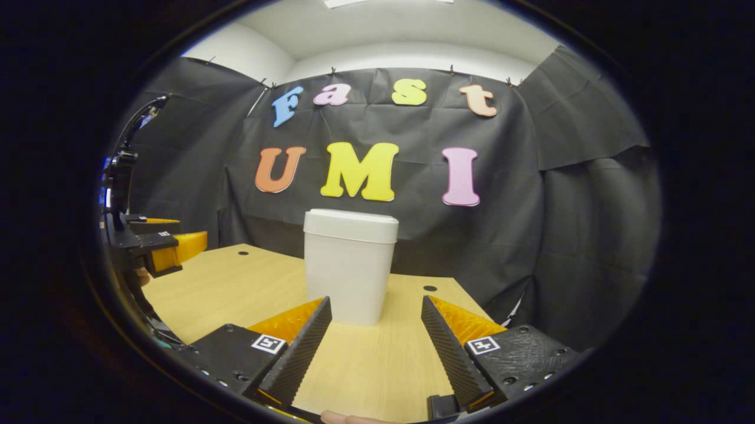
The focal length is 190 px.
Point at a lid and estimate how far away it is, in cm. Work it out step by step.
Pixel: (352, 225)
Edge pixels: (304, 220), (397, 230)
Apparent span = sqrt((397 - 304)**2 + (230 - 220)**2) = 94 px
Real span ~ 18.6 cm
Depth = focal length * real span / apparent span = 190 * 18.6 / 94 = 37.6 cm
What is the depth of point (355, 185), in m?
0.83
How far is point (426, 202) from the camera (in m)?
0.77
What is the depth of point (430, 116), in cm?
78.8
